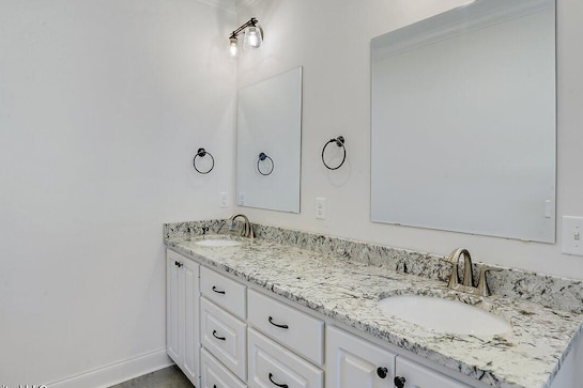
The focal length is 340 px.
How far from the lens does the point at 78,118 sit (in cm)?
203

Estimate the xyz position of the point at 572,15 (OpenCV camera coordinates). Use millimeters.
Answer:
(919, -584, 1083)

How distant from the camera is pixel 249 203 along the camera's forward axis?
102 inches

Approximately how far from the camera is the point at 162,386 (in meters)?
2.18

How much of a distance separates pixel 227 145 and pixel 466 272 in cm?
192

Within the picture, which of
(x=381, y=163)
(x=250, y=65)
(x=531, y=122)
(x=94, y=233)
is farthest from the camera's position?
(x=250, y=65)

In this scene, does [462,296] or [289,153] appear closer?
[462,296]

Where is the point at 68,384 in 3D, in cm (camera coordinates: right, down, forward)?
(-129, 110, 205)

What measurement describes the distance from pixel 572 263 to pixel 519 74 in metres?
0.67

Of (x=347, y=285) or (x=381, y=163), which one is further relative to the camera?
(x=381, y=163)

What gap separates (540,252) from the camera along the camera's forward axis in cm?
117

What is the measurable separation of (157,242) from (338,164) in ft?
4.44

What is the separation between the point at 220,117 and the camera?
2.62 m

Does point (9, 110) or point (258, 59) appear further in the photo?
point (258, 59)

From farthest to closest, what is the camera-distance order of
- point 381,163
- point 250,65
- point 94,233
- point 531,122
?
1. point 250,65
2. point 94,233
3. point 381,163
4. point 531,122

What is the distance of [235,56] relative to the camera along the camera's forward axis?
2.63 meters

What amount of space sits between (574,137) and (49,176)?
2.43 metres

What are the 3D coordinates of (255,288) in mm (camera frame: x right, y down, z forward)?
(-158, 409, 1512)

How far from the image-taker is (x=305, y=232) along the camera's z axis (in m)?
2.08

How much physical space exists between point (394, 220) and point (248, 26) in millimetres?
1691

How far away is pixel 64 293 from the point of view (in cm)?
203

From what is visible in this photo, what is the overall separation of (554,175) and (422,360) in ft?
2.51

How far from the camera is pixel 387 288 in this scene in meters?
1.33
